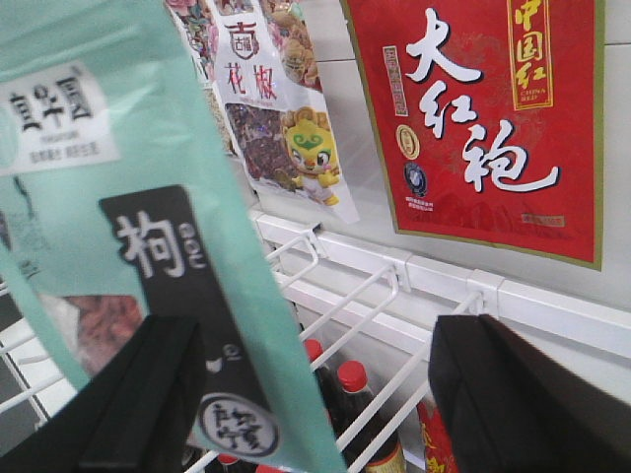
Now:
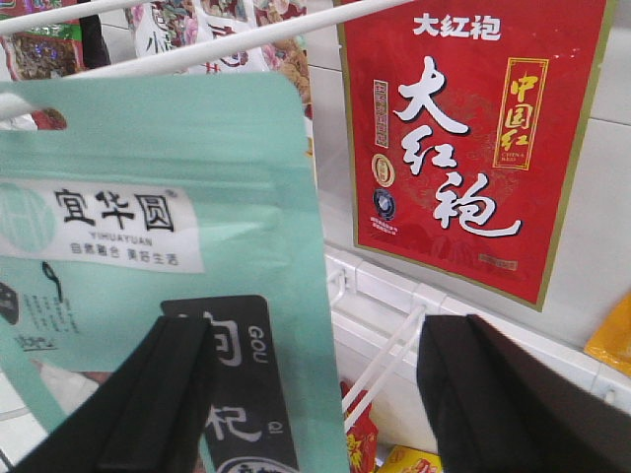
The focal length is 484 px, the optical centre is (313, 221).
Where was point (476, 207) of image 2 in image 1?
[506, 159]
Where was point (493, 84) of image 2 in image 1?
[496, 18]
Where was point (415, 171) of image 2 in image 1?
[438, 134]
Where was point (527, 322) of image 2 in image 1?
[601, 298]
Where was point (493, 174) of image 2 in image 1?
[516, 119]
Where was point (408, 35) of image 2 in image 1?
out of view
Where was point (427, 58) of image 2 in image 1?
[428, 10]
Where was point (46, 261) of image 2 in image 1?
[17, 175]
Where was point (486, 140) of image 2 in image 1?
[501, 81]
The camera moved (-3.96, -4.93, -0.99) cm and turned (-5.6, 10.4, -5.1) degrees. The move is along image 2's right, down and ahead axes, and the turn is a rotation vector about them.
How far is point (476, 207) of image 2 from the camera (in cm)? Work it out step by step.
Match in image 1: (506, 159)
Lens distortion: small
With the camera's turn undone = (506, 159) rotated by (5.6, -10.4, 5.1) degrees = (419, 128)
Parallax in y = 128 - 207 = -79 px
Pixels from centre = 128 - 221 = -93 px
Depth = (focal length · move down - pixels from centre · move ahead) / parallax = (484 · (-4.93) - (-93) · (-0.99)) / (-79) = (-2386.12 - 92.07) / (-79) = -2478.19 / (-79) = 31.4 cm
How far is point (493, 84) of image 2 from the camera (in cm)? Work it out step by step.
Match in image 1: (496, 18)
Lens distortion: small
With the camera's turn undone = (496, 18) rotated by (5.6, -10.4, 5.1) degrees = (426, -14)
Parallax in y = -14 - 84 = -98 px
Pixels from centre = -14 - 221 = -235 px
Depth = (focal length · move down - pixels from centre · move ahead) / parallax = (484 · (-4.93) - (-235) · (-0.99)) / (-98) = (-2386.12 - 232.65) / (-98) = -2618.77 / (-98) = 26.7 cm
